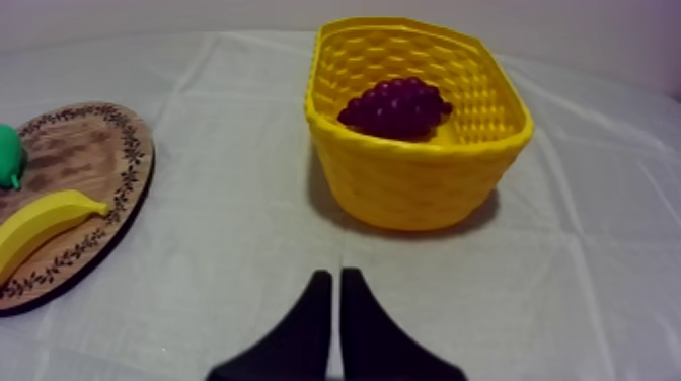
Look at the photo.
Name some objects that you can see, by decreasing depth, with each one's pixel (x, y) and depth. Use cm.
- purple grape bunch: [409, 108], 38.4 cm
- round wooden plate: [104, 152], 36.8 cm
- yellow basket: [435, 183], 27.3 cm
- yellow banana: [29, 227], 26.8 cm

